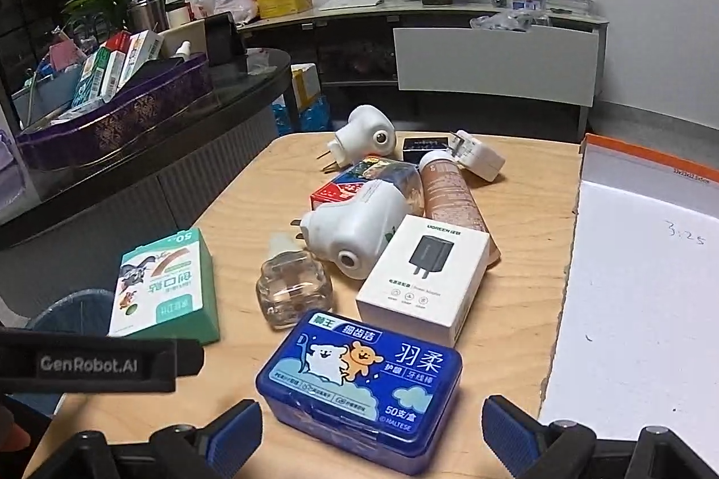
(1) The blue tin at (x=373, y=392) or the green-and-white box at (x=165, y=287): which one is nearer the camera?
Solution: The blue tin
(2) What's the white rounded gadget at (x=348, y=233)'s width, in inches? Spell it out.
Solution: Two inches
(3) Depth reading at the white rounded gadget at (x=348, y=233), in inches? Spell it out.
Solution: Ten inches
